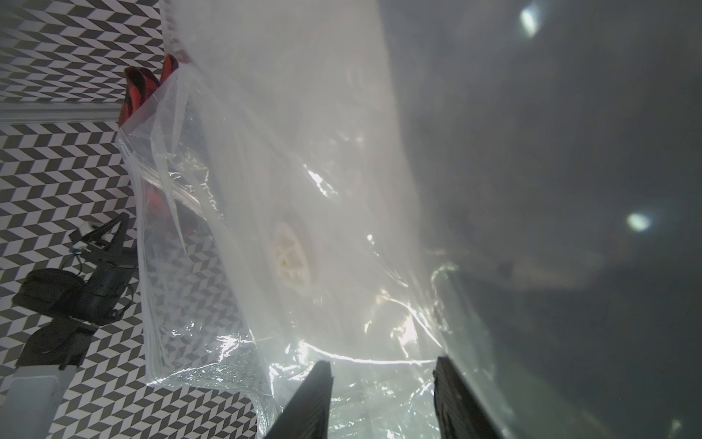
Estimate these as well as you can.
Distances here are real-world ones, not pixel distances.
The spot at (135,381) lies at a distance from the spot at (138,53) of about 691 millimetres.
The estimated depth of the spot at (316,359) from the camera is 204 millimetres.
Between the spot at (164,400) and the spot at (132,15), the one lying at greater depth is the spot at (164,400).
